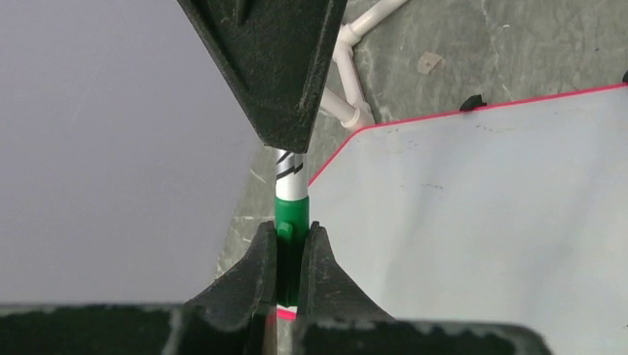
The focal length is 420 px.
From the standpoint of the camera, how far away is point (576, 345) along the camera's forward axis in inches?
8.07

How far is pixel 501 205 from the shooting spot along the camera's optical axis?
1.037 ft

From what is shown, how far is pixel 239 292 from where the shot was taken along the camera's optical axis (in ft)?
0.280

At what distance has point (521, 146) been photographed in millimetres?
367

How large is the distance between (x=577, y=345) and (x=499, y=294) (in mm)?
52

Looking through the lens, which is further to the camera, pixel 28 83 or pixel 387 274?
pixel 28 83

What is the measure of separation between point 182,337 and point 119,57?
68.0 centimetres

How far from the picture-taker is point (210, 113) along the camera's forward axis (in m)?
0.728

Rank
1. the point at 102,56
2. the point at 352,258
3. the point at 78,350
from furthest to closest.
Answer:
the point at 102,56, the point at 352,258, the point at 78,350

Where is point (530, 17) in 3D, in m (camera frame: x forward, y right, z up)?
(0.493, 0.255, 0.188)

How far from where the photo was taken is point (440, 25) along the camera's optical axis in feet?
1.925

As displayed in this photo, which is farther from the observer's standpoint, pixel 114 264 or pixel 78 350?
pixel 114 264

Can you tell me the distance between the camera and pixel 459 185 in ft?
1.193

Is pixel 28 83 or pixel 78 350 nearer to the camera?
pixel 78 350

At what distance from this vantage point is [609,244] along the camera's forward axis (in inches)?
9.60

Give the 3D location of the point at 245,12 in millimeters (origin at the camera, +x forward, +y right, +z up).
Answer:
(102, -16, 40)

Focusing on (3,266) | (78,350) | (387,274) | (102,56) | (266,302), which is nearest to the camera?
(78,350)

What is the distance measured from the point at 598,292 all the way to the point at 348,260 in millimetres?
179

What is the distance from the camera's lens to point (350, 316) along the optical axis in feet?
0.241

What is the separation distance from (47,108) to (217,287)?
1.966 ft

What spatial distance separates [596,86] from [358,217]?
0.888 feet

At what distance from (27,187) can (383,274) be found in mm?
499

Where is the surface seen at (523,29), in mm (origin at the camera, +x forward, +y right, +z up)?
(494, 247, 174)
